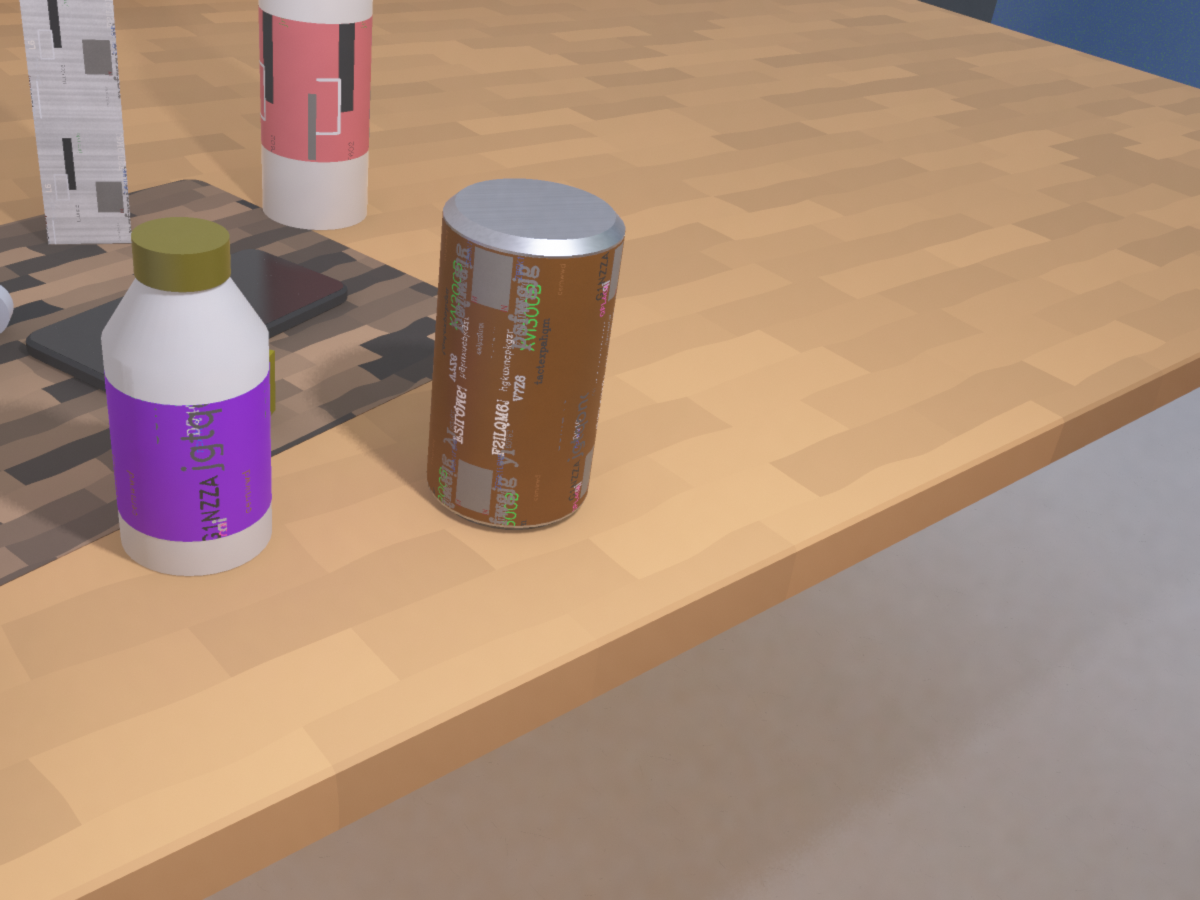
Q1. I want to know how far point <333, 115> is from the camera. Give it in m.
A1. 0.671 metres.

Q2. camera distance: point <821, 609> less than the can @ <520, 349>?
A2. No.

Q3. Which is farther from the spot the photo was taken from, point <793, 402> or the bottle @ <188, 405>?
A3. Point <793, 402>.

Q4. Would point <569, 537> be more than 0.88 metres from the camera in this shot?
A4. No.

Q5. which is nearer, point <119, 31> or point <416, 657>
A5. Point <416, 657>.

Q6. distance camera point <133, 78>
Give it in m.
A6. 0.892 metres.

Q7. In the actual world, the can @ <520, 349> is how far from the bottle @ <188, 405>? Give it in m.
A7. 0.113 metres.

